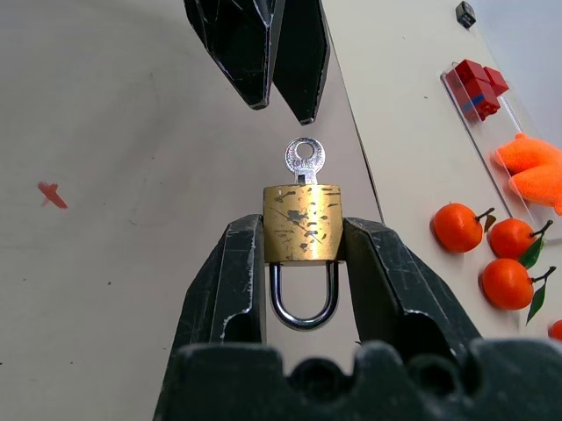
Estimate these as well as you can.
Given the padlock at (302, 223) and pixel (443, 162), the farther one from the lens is pixel (443, 162).
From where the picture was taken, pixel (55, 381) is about 132 mm away.
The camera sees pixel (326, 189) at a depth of 100 mm.
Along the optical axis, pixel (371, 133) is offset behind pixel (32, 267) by 168 mm.
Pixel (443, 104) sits 414 mm from the camera.
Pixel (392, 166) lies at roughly 307 mm from the camera.
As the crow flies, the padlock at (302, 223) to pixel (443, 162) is 310 mm.
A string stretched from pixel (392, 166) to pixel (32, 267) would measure 269 mm.
